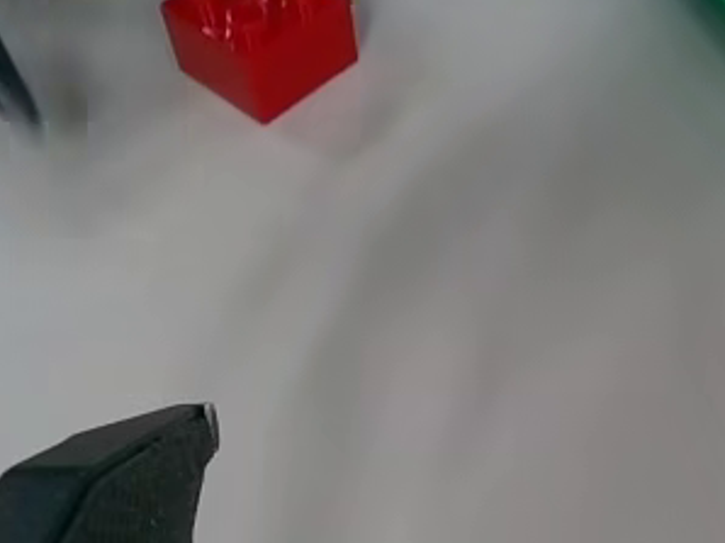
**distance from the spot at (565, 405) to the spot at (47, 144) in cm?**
about 14.3 cm

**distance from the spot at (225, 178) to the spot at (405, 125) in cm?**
about 4.5 cm

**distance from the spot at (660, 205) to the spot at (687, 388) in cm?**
about 4.9 cm

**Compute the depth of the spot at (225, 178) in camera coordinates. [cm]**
about 23.6 cm

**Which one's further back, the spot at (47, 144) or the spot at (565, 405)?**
the spot at (47, 144)

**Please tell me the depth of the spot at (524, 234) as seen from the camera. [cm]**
about 21.2 cm

